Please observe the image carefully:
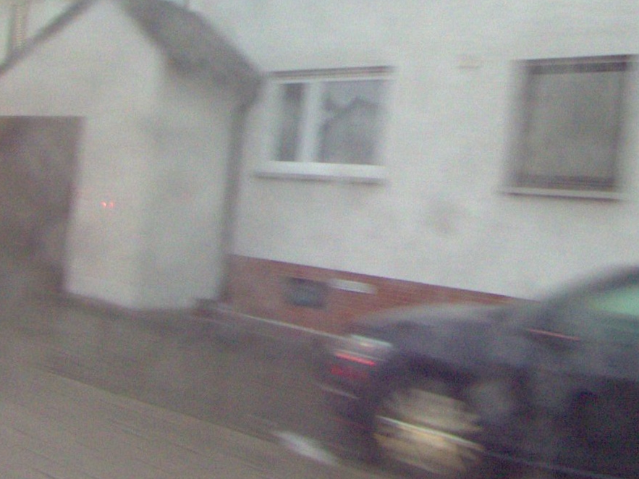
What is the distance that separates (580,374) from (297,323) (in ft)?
17.7

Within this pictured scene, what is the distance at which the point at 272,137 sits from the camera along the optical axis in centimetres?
953

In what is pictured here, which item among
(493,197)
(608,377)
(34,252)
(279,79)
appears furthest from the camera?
(34,252)

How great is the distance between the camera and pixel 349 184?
857 centimetres

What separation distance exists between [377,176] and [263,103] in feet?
6.76

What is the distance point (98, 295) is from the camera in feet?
29.7

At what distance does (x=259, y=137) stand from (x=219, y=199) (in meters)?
0.95

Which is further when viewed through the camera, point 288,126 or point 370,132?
point 288,126

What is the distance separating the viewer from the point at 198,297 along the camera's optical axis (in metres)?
9.43

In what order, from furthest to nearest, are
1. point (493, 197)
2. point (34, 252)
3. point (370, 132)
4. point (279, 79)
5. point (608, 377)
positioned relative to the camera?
point (34, 252)
point (279, 79)
point (370, 132)
point (493, 197)
point (608, 377)

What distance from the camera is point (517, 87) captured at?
7.35 m

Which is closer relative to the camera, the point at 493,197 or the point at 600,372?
the point at 600,372

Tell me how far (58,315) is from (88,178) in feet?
6.75

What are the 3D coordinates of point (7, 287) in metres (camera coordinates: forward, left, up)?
(9.87, 4.18, -0.62)

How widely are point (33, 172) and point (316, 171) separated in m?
4.18

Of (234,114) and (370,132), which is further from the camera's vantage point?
(234,114)

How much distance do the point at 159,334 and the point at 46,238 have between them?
265 cm

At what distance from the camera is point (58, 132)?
32.6ft

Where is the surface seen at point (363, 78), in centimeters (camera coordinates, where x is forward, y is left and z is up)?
(868, -54, 189)

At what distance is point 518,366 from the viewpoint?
3968mm

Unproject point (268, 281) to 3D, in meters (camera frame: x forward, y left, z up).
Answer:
(9.25, 0.65, -0.52)

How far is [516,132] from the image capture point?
7320 mm

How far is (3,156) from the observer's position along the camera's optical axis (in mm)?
10797
